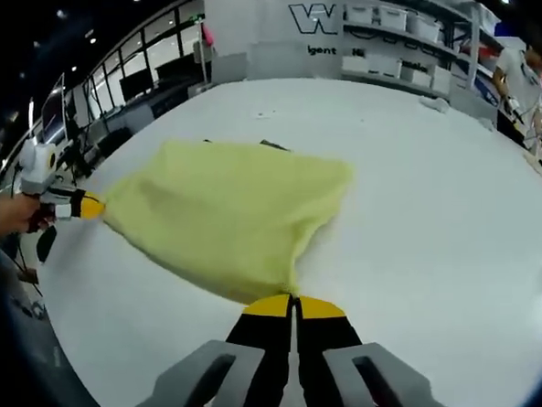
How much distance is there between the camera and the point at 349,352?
0.050m

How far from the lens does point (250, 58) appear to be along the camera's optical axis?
1.140 metres

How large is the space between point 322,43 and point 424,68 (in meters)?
1.404

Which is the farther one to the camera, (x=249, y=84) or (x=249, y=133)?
(x=249, y=84)

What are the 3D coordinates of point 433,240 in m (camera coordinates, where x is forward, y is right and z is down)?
(0.143, 0.165, 0.038)

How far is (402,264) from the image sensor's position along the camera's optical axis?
0.135 metres

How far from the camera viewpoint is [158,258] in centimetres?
16.6

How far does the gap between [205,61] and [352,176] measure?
266.3 cm

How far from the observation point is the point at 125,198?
232 millimetres

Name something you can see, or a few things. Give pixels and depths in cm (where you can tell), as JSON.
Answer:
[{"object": "dark strip", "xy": [272, 145], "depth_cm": 29.5}, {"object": "person", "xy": [520, 79]}]

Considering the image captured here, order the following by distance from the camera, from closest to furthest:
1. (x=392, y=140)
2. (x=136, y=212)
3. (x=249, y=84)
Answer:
(x=136, y=212)
(x=392, y=140)
(x=249, y=84)

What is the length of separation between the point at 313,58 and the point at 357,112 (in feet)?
7.362

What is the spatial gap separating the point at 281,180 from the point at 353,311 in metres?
0.158

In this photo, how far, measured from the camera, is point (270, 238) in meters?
0.163

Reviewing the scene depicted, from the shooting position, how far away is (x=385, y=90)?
25.21 inches

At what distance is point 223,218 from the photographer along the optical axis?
0.187m

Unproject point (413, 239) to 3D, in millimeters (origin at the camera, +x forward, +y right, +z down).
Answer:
(151, 140, 35)

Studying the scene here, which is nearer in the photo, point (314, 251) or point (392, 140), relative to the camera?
point (314, 251)
